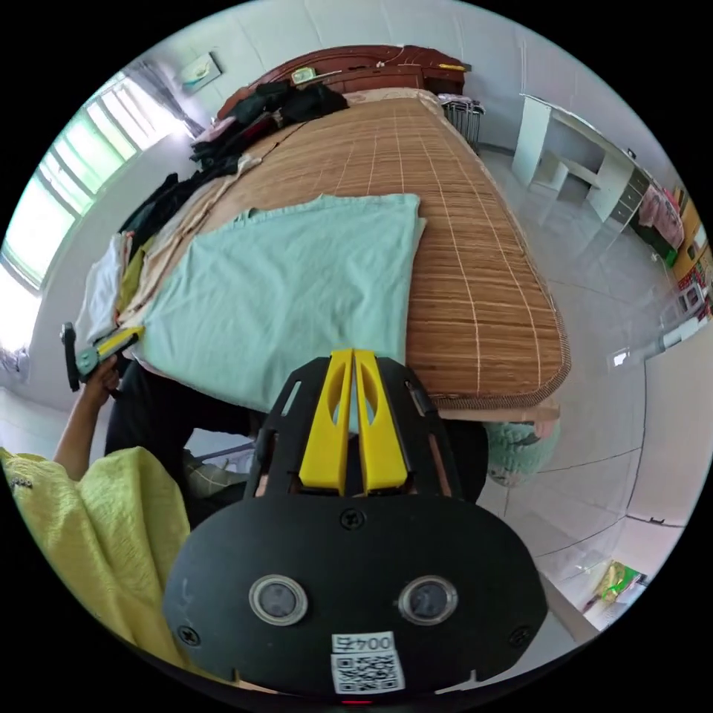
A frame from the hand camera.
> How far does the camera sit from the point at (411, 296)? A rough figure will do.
0.22 m.
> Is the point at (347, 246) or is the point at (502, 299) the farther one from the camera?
The point at (347, 246).
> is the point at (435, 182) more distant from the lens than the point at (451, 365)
Yes.
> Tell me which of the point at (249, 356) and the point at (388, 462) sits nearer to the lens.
The point at (388, 462).
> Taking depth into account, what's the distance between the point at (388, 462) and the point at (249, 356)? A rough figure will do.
0.22 m.
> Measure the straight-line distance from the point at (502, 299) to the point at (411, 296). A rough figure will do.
0.11 m.
